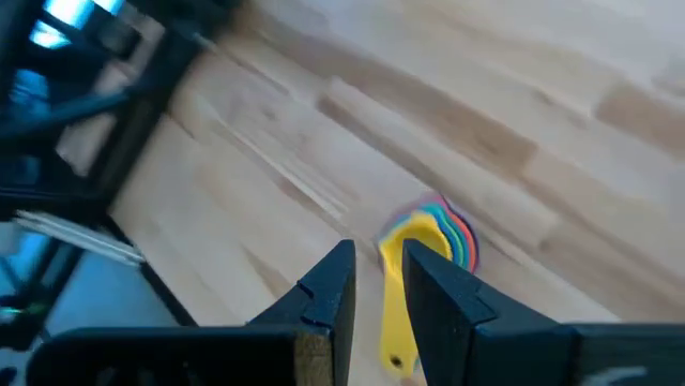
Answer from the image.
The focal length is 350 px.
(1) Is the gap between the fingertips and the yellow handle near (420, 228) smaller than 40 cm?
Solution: yep
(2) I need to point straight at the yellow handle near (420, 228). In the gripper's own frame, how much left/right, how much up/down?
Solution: right 4.7 cm / down 7.0 cm
